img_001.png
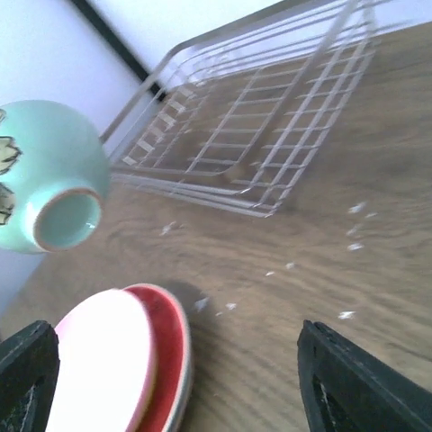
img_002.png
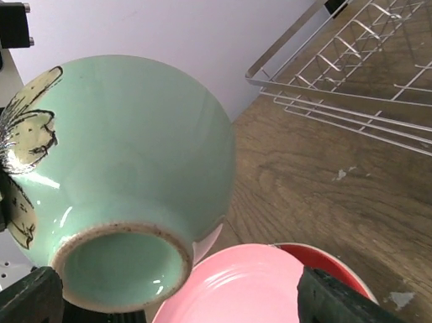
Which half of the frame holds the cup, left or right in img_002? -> left
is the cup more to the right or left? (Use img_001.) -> left
